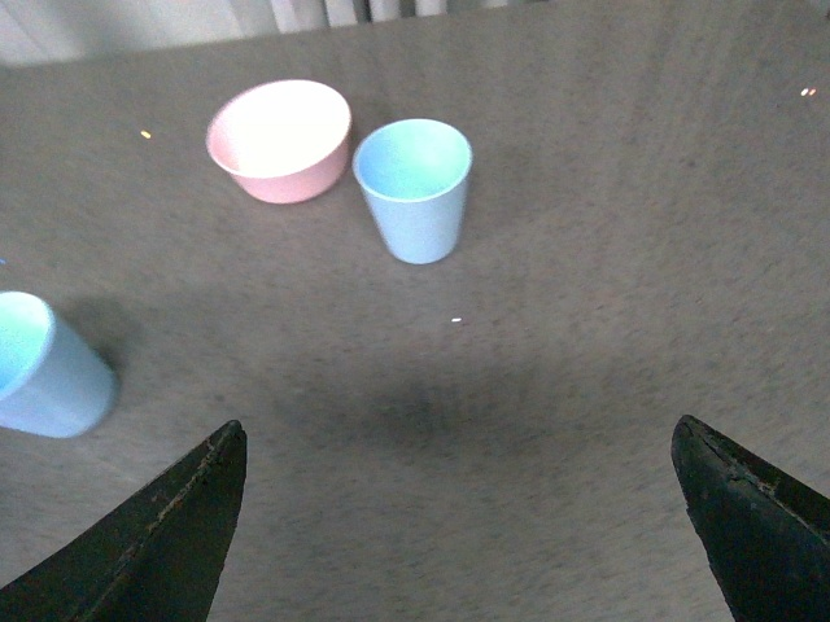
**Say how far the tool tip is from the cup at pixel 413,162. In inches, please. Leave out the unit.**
12.1

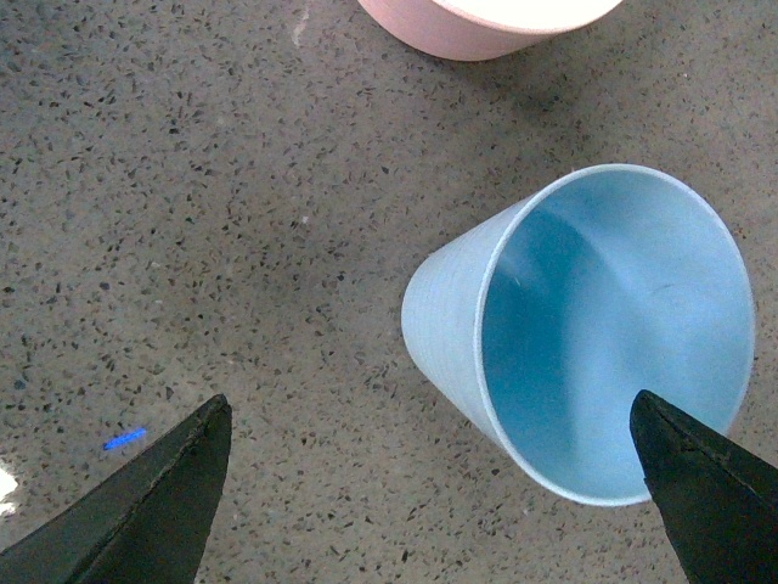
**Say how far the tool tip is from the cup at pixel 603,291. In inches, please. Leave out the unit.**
3.3

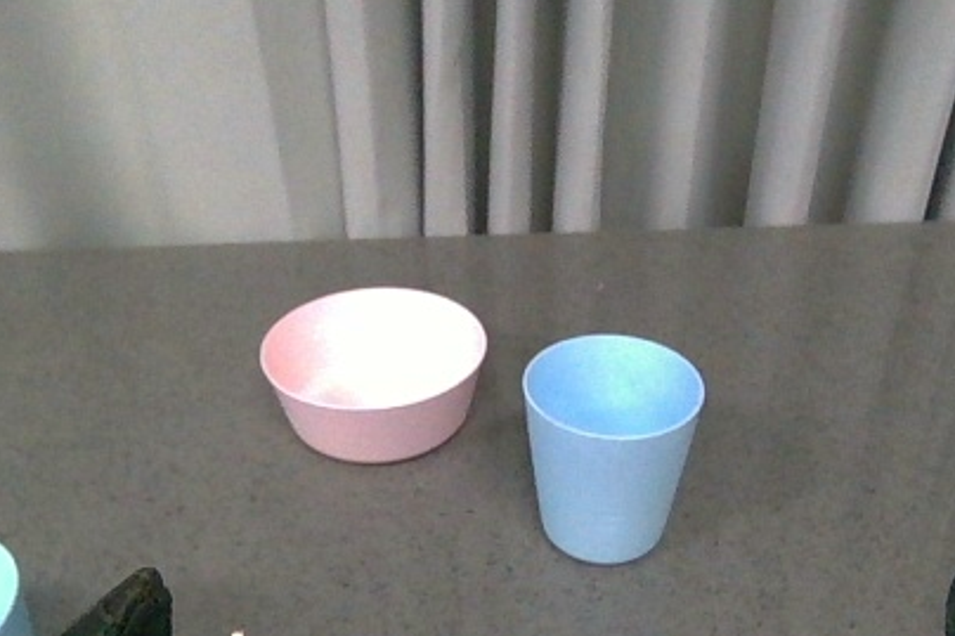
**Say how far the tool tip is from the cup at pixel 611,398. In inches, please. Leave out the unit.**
13.8

